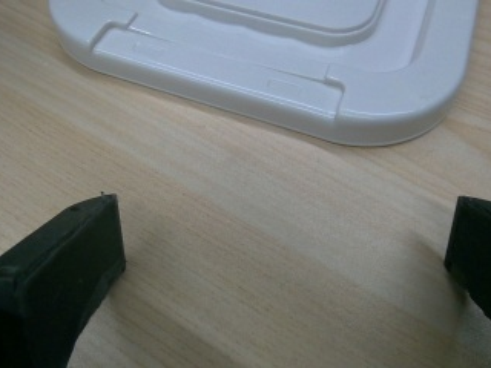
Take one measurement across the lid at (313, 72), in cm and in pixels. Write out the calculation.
Actual size ≈ 13.1 cm
Edge pixels: (103, 72), (464, 72)
Size in pixels = 464 − 103 = 361 px
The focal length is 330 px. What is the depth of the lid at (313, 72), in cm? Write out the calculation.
Depth = focal length × actual size / size in pixels = 330 × 13.1 / 361 = 12.0 cm
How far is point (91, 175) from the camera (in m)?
0.11
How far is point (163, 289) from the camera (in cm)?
9.3
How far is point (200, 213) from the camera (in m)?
0.10
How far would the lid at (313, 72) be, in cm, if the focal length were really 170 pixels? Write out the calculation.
Depth = focal length × actual size / size in pixels = 170 × 13.1 / 361 = 6.2 cm
